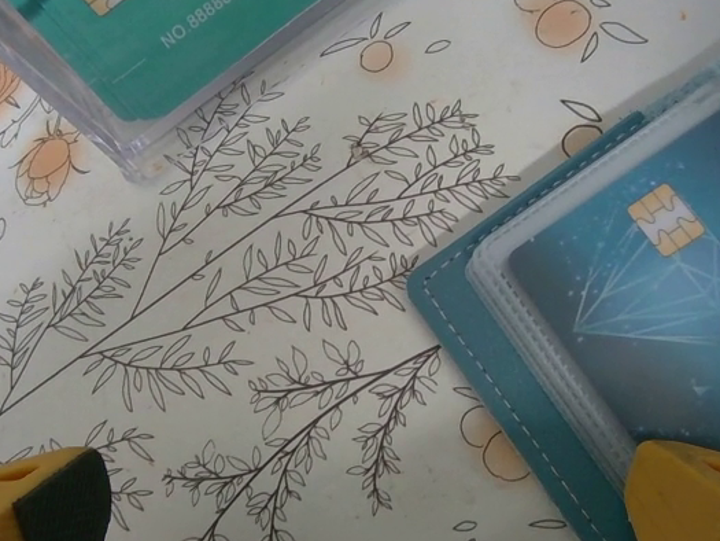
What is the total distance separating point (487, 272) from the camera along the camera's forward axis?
0.108 m

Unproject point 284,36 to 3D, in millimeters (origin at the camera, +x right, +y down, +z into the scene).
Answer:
(-18, -56, 129)

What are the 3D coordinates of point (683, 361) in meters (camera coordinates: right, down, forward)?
(0.057, 0.016, 0.095)

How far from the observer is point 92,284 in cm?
13.2

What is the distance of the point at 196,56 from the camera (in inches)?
4.83

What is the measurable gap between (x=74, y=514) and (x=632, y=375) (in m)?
0.098

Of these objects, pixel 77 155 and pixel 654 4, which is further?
pixel 77 155

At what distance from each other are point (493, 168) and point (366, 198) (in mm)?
29

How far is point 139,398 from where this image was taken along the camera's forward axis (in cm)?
12.3

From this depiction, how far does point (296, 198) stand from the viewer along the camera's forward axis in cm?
12.6

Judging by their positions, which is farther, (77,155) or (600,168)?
(77,155)

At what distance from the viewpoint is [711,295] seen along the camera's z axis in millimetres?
95

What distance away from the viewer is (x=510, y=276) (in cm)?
10.6

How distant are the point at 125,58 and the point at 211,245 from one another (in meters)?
0.045

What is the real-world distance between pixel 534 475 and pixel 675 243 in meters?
0.051

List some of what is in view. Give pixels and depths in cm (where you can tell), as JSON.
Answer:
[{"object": "clear hard-walled box", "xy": [61, 91]}, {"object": "teal credit card", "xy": [198, 10], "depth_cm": 11.7}]

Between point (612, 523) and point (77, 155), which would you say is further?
point (77, 155)

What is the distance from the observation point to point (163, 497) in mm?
117
